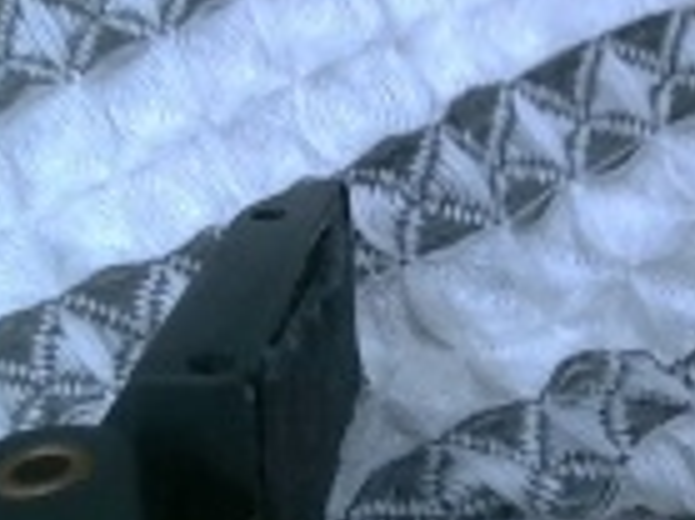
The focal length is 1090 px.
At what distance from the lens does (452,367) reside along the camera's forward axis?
95 mm

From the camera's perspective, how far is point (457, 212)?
10.4 centimetres

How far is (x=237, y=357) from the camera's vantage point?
0.239 feet

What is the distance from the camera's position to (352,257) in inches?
3.81

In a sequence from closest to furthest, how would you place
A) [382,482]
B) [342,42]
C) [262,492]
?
[262,492] < [382,482] < [342,42]

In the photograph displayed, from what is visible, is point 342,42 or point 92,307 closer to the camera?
point 92,307

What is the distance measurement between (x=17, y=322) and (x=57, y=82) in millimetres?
35

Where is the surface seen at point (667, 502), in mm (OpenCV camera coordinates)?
(25, 19, 84)

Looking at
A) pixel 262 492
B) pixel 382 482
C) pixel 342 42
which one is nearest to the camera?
pixel 262 492

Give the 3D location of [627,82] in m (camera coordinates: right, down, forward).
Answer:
(0.032, -0.020, 0.119)

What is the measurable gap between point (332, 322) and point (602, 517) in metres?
0.026

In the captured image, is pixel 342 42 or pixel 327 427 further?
pixel 342 42

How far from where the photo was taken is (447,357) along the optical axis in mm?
96

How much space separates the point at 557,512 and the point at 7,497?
41mm

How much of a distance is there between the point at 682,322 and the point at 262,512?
0.135 feet

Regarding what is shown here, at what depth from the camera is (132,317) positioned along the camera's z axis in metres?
0.105

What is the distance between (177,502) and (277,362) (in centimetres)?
1.1

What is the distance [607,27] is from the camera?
0.122 m

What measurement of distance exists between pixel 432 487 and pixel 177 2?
0.072 m

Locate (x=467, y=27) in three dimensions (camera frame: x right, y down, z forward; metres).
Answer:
(0.014, -0.027, 0.126)

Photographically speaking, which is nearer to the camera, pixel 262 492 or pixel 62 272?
pixel 262 492

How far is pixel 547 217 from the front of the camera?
0.343 feet

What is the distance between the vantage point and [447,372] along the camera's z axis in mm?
95
